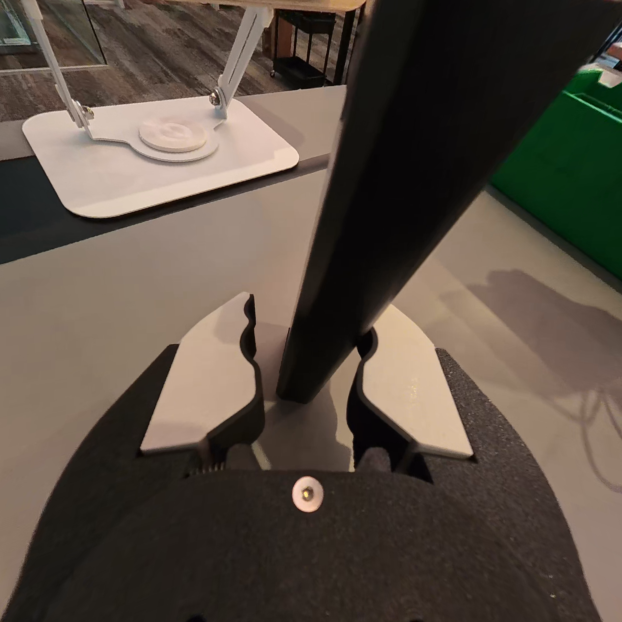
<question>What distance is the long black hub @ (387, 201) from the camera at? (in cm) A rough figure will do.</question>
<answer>Looks like 5 cm.</answer>
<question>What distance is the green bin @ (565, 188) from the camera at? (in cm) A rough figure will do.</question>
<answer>Looks like 29 cm.</answer>
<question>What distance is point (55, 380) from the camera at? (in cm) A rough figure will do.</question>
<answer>Looks like 14 cm.</answer>
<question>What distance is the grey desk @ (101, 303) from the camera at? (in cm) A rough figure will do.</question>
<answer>Looks like 17 cm.</answer>
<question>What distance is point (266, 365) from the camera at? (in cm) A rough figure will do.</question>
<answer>Looks like 17 cm.</answer>
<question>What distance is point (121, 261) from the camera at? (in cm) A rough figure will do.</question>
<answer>Looks like 19 cm.</answer>
